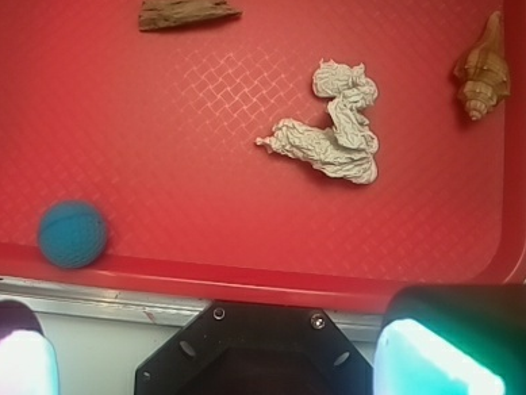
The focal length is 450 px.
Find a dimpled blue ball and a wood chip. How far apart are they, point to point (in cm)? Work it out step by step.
Dimpled blue ball: pixel (73, 233), depth: about 26.1 cm
Wood chip: pixel (187, 14), depth: about 28.7 cm
Offset across the image: about 15.2 cm
Depth offset = 28.7 - 26.1 = 2.6 cm
Total distance = sqrt(offset across the image^2 + depth offset^2) = sqrt(15.2^2 + 2.6^2) = 15.4 cm
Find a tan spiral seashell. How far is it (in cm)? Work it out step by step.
Position in the image: (483, 69)
Opposite edges: (453, 70), (506, 62)
Apparent span = sqrt((506 - 453)^2 + (70 - 62)^2) = 54 px
True span: about 3.2 cm
Depth = focal length * true span / apparent span = 450 * 3.2 / 54 = 26.7 cm
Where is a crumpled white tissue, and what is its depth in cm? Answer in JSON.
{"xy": [350, 130], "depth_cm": 26.5}
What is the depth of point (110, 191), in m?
0.290
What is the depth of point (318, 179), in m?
0.289
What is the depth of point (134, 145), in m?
0.293
